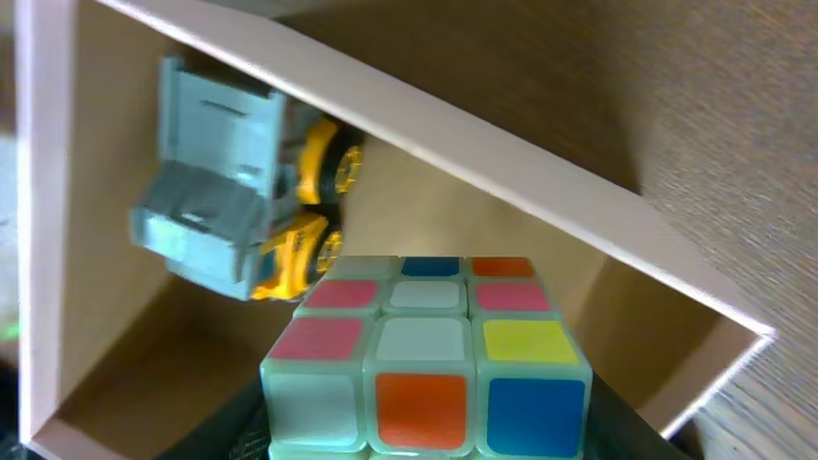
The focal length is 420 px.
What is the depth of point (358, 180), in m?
0.205
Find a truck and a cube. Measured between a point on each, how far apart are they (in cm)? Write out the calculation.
Truck: pixel (237, 211), depth ≈ 14.4 cm
Cube: pixel (534, 375), depth ≈ 6.9 cm
Gap in the image plane ≈ 8.5 cm
Depth gap = 14.4 - 6.9 = 7.5 cm
Distance = sqrt(gap in the image plane^2 + depth gap^2) = sqrt(8.5^2 + 7.5^2) = 11.3 cm
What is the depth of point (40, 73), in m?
0.113
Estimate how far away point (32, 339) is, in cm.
15.3
